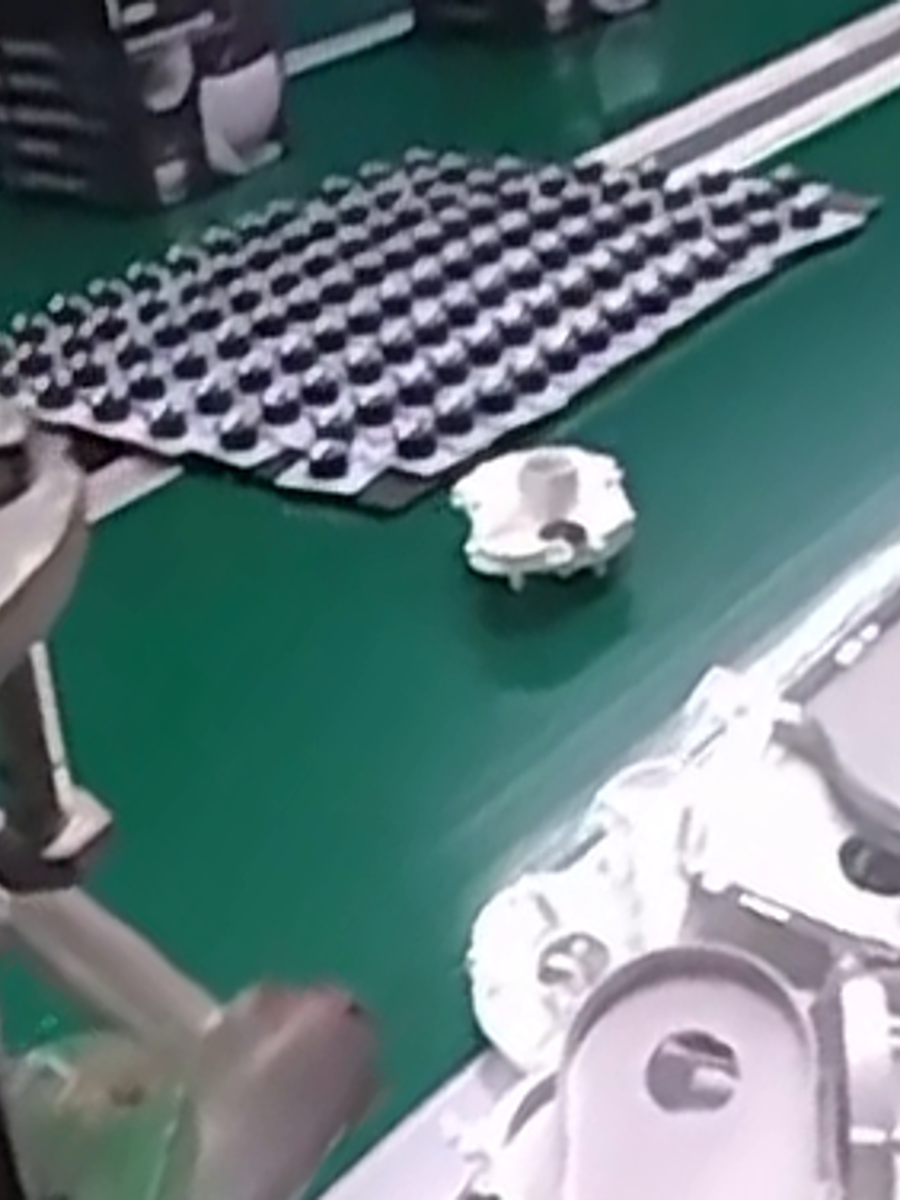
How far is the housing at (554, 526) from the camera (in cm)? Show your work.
Edges: (452, 505), (634, 505)
Physical span ~ 7.8 cm
Apparent span = 634 - 452 = 182 px
Focal length ~ 2140 px
Distance from the camera = focal length * physical span / apparent span = 2140 * 7.8 / 182 = 91.7 cm
